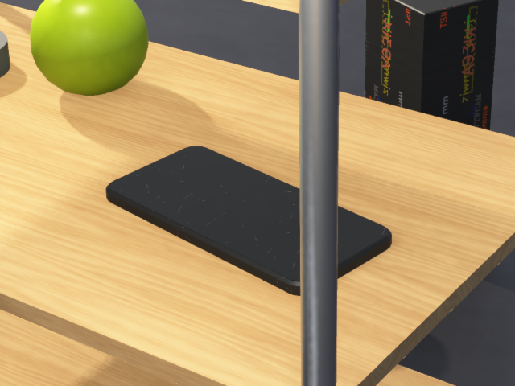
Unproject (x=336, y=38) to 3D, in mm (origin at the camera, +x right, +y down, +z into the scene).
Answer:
(29, -56, 498)

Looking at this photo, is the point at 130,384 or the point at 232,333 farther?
the point at 130,384

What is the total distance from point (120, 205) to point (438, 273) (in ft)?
0.587

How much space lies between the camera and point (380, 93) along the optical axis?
42.47 inches

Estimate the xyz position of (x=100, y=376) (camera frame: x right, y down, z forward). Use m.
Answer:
(-0.107, 0.125, 0.944)

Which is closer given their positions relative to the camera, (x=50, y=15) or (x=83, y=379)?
(x=50, y=15)

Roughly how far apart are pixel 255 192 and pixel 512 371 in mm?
300

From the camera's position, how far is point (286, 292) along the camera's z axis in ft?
2.215

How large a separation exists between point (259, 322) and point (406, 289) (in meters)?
0.076

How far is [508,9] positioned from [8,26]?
73.1 centimetres

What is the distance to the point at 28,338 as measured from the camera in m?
0.986

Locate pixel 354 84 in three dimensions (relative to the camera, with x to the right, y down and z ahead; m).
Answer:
(0.097, -0.109, 1.384)

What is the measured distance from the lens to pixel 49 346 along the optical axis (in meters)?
0.976

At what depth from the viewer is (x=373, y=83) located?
1083 mm

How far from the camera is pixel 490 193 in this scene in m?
0.760

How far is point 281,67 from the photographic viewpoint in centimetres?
142.4

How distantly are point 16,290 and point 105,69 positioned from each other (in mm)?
209

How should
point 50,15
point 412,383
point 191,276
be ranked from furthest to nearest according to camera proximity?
point 412,383 → point 50,15 → point 191,276

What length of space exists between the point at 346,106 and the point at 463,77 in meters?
0.214

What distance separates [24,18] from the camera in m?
1.004

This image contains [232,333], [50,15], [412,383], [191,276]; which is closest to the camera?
[232,333]

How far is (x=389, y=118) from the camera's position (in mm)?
845
